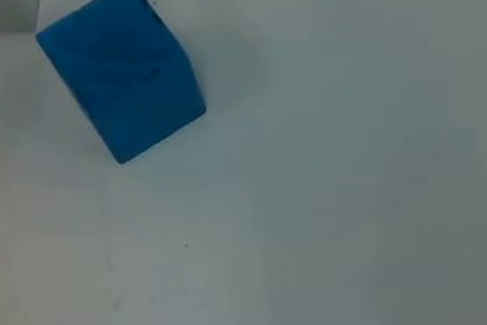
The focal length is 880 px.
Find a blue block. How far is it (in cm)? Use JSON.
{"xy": [122, 63], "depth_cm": 37.8}
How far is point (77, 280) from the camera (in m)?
0.396
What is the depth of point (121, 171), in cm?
41.6
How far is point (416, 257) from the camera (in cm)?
39.4
